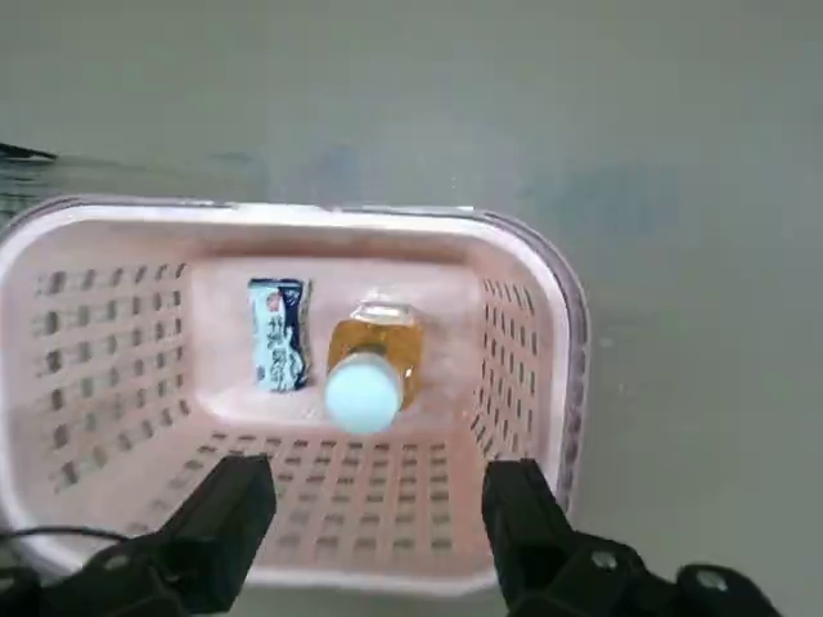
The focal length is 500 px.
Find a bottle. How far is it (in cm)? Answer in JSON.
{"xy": [376, 347], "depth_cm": 27.4}
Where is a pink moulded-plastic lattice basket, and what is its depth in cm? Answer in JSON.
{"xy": [130, 391], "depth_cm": 33.8}
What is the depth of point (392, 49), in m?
0.38
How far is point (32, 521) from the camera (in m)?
0.26
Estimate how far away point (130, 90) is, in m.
0.39
